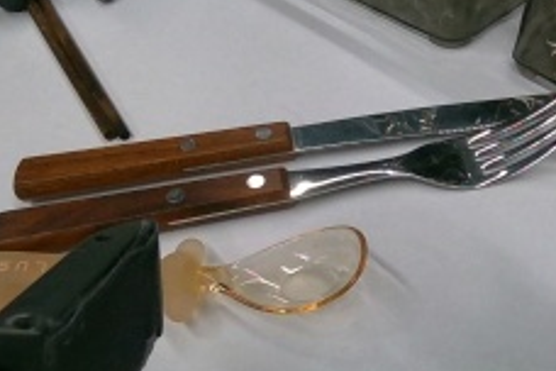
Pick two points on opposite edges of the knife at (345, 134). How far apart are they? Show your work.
Actual span: about 18.6 cm
Edge pixels: (16, 181), (540, 107)
Span in the image = sqrt((540 - 16)^2 + (181 - 107)^2) = 529 px
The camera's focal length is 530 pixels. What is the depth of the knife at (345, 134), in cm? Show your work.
Distance from the camera = focal length * actual span / span in the image = 530 * 18.6 / 529 = 18.6 cm
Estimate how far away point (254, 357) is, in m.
0.145
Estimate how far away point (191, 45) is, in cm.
24.5
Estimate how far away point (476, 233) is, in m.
0.164
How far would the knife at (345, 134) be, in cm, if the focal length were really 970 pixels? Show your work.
Distance from the camera = focal length * actual span / span in the image = 970 * 18.6 / 529 = 34.1 cm
